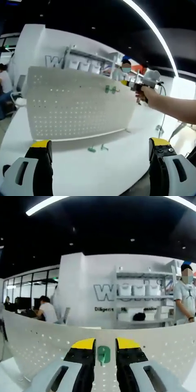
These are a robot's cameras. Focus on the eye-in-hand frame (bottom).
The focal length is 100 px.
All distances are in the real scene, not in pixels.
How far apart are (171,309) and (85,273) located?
2659mm

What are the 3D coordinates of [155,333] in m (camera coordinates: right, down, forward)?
(0.108, 0.075, 0.146)

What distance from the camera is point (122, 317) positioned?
2102mm

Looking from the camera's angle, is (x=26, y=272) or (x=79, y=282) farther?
(x=26, y=272)

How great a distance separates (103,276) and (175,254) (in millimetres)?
2464

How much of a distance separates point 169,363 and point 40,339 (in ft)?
1.068

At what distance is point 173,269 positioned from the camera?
1.744 m

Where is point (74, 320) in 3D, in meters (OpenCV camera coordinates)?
(-0.652, 0.729, 2.514)

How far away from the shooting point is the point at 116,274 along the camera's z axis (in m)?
2.121

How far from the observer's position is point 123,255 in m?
2.626

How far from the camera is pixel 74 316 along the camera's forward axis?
2522mm

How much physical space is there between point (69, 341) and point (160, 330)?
186mm

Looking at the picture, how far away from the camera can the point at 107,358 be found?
0.526 feet

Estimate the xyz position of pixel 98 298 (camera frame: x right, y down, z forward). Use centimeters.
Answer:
(0.0, 11.5, 271.4)

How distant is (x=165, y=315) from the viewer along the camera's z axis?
1892 millimetres

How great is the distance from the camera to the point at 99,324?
8.697 feet

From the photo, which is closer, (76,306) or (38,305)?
(76,306)

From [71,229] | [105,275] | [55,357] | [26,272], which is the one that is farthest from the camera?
[26,272]

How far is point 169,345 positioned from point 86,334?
177 millimetres

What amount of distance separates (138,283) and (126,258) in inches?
32.91

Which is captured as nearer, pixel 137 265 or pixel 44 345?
pixel 44 345

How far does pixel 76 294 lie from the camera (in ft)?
8.393

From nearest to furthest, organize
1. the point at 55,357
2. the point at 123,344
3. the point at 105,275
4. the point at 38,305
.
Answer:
1. the point at 123,344
2. the point at 55,357
3. the point at 105,275
4. the point at 38,305
